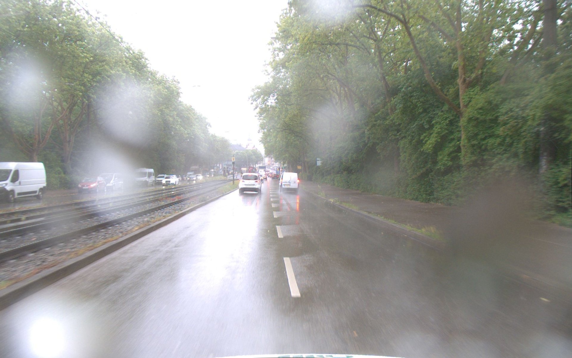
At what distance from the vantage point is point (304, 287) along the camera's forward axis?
6663 millimetres

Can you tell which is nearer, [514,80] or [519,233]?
[519,233]

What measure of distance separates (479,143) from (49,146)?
5315 centimetres

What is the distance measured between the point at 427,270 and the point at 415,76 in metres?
17.0

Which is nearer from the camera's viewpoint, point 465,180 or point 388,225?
point 388,225

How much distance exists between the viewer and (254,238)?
38.5 ft

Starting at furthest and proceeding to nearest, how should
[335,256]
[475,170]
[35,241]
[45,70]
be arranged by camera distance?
1. [45,70]
2. [475,170]
3. [35,241]
4. [335,256]

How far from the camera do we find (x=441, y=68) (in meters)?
23.2

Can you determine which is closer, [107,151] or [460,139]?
[460,139]

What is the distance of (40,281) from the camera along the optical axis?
20.7 feet

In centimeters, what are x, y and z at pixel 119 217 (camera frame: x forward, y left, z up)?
(1750, 622, -143)

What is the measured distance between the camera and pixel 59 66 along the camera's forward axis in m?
50.7

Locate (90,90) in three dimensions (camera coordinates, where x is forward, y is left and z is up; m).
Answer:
(52.68, 21.97, 8.90)

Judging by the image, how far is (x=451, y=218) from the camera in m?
16.1

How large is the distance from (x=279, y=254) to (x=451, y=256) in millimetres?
3744

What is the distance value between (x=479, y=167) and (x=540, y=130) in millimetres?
4203

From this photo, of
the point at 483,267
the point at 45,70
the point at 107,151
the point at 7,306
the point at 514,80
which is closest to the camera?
the point at 7,306

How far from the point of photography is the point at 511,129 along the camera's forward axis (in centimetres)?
1515

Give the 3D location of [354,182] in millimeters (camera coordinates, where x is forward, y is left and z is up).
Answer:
(45221, -5963, -597)

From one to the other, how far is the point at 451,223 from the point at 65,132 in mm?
54933

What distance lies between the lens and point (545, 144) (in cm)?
1506

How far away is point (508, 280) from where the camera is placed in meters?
7.47

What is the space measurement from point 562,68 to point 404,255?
798cm
